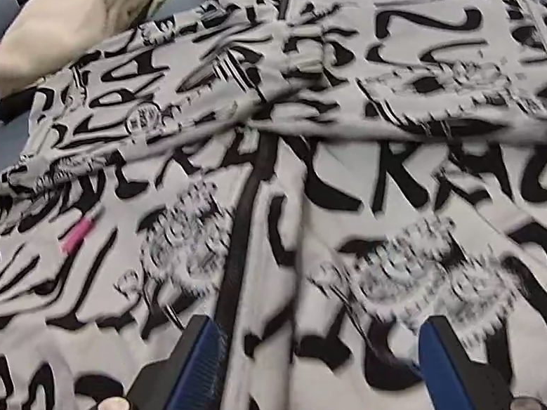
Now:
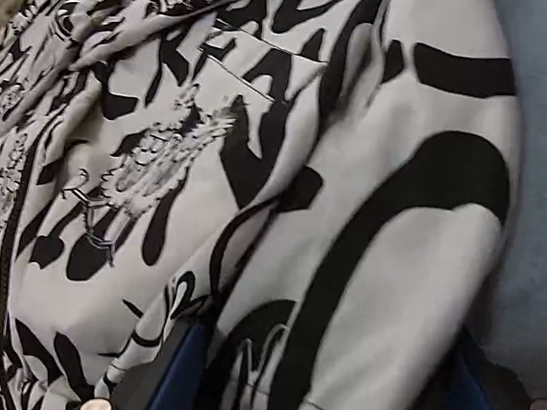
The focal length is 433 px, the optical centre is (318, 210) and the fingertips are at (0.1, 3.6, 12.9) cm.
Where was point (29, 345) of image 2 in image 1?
out of view
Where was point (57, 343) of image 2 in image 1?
out of view
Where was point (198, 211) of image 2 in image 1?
[537, 363]
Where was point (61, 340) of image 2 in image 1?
out of view
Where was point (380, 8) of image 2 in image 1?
out of view
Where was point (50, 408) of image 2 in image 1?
out of view
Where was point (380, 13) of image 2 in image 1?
out of view
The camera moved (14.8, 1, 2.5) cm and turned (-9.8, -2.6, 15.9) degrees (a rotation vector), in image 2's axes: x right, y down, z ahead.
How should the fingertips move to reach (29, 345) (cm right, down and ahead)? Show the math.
Match in image 1: out of view, so can't triangulate
Depth by eye ≈ 14.7 cm
Right of the camera ≈ -12.3 cm
Down from the camera ≈ 5.7 cm
From the fingertips = (right, down, depth) - fingertips = (-12.3, 5.7, 14.7) - (0.1, 3.6, 12.9) = (-12.4, 2.1, 1.8) cm
If I closed now, would that point be between the fingertips? no
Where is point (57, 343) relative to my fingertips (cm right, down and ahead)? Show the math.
Match in image 1: out of view, so can't triangulate
Depth by eye ≈ 13.8 cm
Right of the camera ≈ -10.0 cm
Down from the camera ≈ 5.1 cm
From the fingertips = (right, down, depth) - fingertips = (-10.0, 5.1, 13.8) - (0.1, 3.6, 12.9) = (-10.1, 1.5, 0.9) cm
If I closed now, would that point be between the fingertips? no
